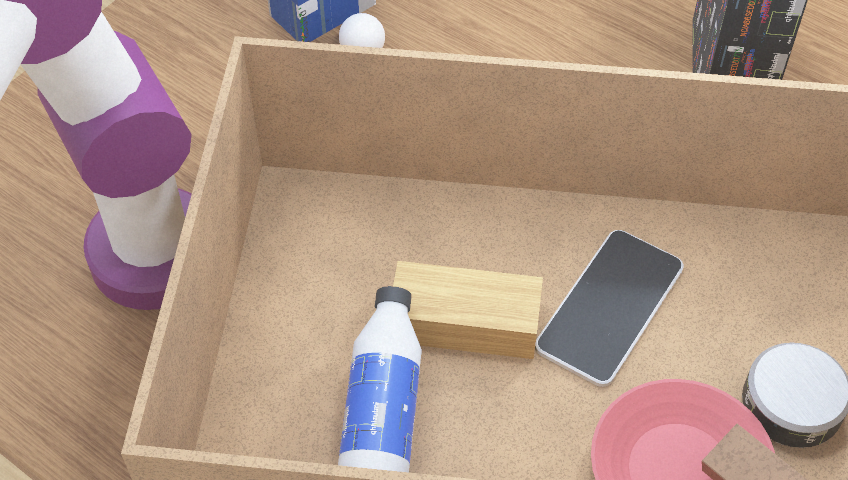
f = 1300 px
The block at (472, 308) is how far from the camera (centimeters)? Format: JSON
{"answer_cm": 111.3}
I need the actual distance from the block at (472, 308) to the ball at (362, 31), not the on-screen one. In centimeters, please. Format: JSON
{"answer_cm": 34.6}
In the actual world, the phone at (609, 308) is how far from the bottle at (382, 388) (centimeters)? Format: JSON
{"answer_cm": 23.7}
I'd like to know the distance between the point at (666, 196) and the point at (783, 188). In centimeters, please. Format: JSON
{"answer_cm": 10.6}
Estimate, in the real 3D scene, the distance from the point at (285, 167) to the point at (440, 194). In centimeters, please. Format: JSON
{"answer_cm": 15.3}
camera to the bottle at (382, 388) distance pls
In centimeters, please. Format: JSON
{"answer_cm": 103.4}
